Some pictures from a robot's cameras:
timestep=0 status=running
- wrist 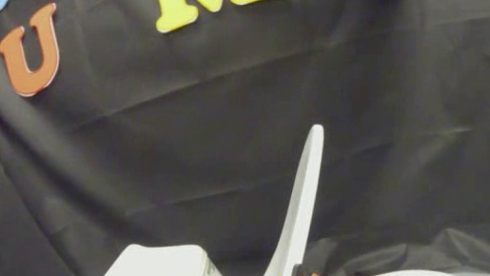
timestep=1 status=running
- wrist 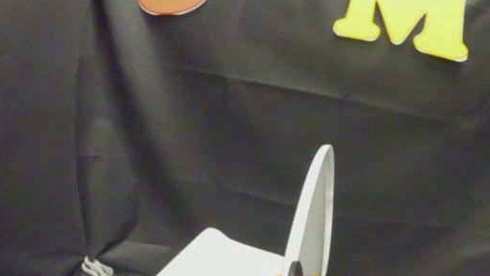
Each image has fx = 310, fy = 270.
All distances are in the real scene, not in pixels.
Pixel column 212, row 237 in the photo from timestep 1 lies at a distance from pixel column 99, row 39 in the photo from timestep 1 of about 90.2 centimetres.
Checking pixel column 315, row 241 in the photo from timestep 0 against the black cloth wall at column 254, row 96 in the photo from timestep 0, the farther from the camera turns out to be pixel column 315, row 241 in the photo from timestep 0.
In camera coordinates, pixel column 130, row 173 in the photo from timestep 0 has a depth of 103.3 centimetres.
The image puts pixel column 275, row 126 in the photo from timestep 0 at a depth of 94.4 centimetres.
